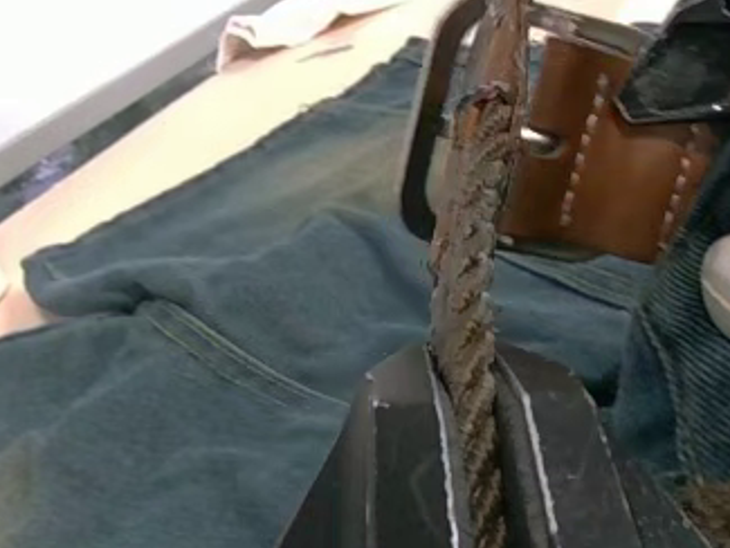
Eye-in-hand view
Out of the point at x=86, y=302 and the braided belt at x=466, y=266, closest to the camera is the braided belt at x=466, y=266.
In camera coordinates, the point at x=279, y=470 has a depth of 0.24 m.
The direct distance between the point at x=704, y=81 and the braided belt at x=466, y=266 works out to 0.07 m.
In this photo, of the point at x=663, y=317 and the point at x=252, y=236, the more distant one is the point at x=252, y=236.
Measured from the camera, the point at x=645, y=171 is 0.15 m away.
